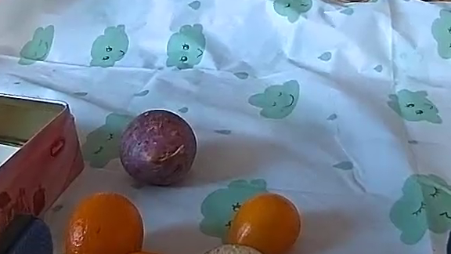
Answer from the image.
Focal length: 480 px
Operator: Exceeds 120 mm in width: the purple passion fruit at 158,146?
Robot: no
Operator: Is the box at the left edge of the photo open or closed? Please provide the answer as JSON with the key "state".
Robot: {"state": "open"}
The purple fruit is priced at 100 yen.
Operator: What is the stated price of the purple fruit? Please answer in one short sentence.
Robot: The stated price of the purple fruit is 100 yen.
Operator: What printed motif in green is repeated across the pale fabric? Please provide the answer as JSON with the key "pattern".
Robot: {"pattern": "smiling clouds"}
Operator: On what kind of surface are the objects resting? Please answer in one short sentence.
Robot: The objects are resting on a surface covered with a white cloth.
